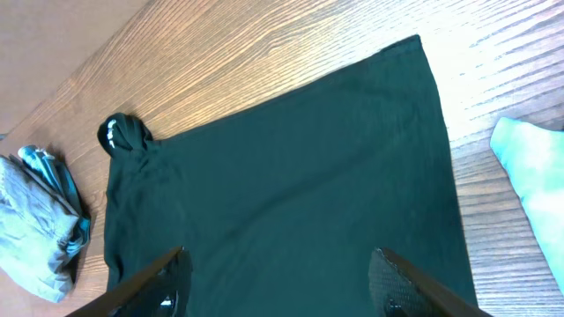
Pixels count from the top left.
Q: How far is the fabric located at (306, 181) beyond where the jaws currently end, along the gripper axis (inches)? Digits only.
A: 8.8
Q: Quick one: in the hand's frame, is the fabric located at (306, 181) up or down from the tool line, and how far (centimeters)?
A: down: 9.5
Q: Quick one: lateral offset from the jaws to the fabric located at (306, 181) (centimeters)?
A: right: 3.0
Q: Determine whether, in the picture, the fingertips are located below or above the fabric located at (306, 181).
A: below
